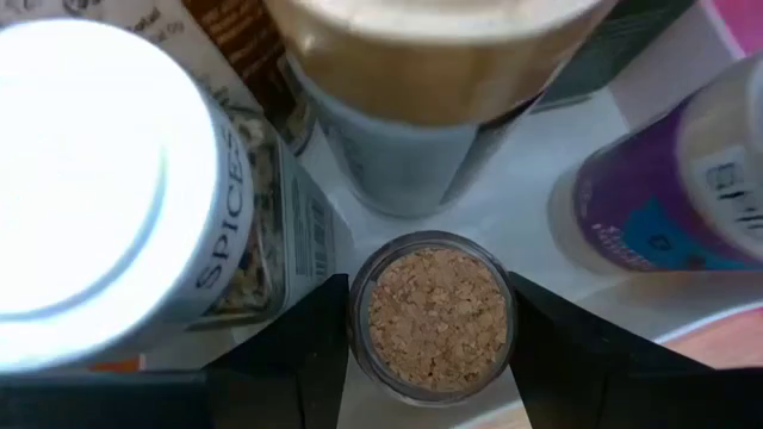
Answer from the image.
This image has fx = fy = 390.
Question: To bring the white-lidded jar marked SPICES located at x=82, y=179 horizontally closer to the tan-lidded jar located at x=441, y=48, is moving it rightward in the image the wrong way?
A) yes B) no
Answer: B)

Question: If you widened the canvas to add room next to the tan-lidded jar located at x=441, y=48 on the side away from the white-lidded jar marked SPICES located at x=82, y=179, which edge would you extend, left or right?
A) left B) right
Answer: B)

